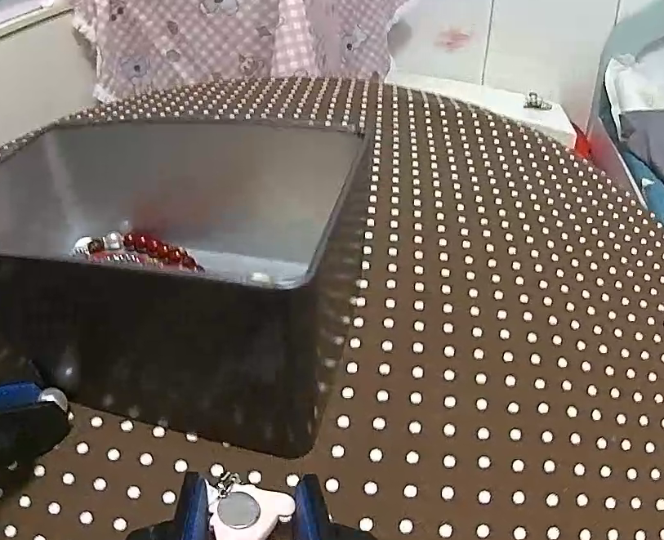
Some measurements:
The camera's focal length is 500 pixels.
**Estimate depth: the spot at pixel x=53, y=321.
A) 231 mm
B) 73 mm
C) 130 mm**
C

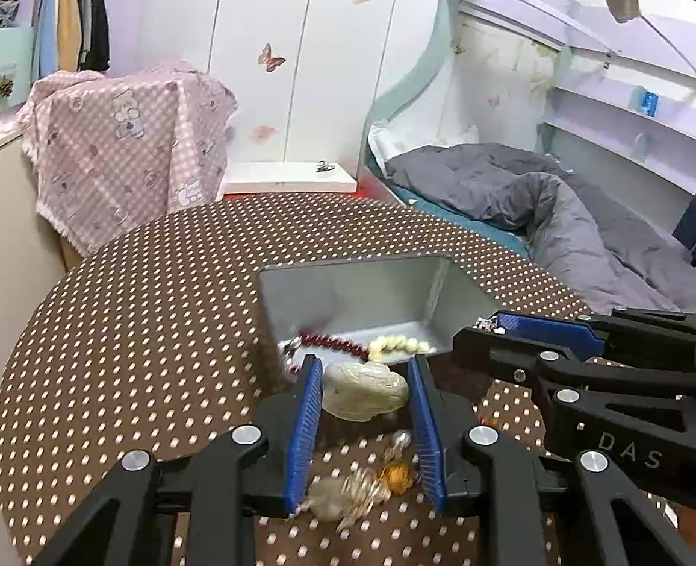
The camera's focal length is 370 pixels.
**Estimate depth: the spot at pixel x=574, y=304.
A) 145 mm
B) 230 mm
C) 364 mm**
C

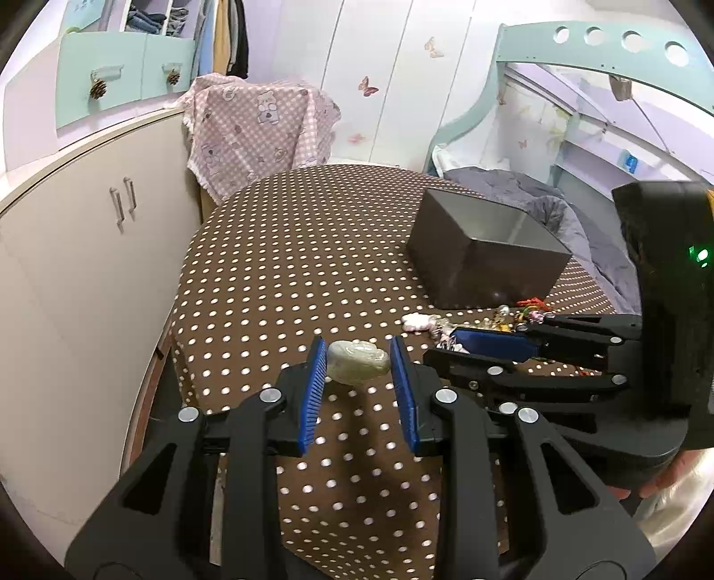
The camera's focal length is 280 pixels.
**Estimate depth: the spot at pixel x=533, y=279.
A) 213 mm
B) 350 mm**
A

